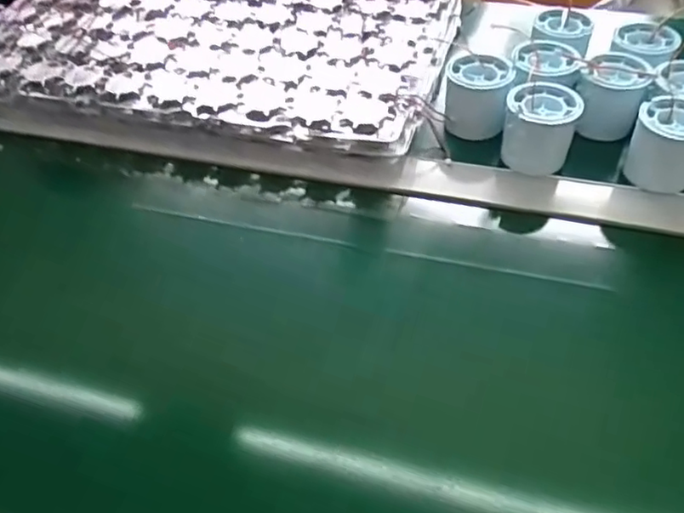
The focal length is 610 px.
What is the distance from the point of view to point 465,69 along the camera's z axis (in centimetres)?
50.5

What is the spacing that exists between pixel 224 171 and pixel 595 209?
0.330 m

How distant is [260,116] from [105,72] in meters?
0.160

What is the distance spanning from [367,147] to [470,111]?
0.303ft

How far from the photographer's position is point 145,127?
52.6 cm

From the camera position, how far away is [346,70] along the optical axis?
528 mm

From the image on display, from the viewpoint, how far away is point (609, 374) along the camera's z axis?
0.695 m

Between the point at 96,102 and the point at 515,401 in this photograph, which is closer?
the point at 96,102

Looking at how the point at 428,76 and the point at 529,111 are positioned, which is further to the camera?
the point at 428,76

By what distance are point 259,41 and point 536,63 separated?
0.246m

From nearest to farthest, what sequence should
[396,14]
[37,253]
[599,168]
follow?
[599,168], [396,14], [37,253]

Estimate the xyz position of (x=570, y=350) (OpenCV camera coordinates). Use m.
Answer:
(0.273, 0.111, 0.716)

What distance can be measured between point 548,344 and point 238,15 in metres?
0.503

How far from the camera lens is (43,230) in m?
1.521

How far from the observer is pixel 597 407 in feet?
2.282

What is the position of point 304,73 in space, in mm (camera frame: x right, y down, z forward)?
(-31, -157, 527)

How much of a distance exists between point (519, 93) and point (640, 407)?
412mm

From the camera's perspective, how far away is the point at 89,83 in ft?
1.742

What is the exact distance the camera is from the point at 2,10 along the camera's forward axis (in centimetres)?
62.8

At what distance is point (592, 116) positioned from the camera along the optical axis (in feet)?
1.642

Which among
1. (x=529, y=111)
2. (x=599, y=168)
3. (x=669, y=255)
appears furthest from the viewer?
(x=669, y=255)

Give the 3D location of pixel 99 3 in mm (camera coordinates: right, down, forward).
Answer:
(-243, -255, 622)
